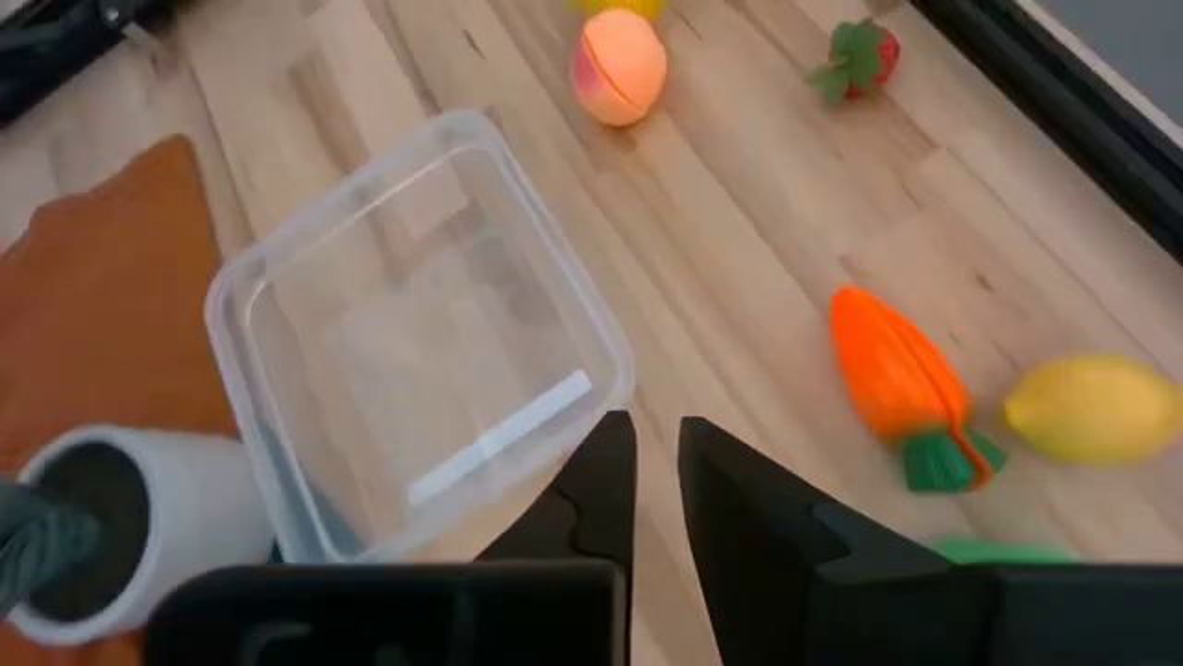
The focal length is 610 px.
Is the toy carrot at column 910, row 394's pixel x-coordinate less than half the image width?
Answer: no
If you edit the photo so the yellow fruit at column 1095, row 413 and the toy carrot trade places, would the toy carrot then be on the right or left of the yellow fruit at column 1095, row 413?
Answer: right
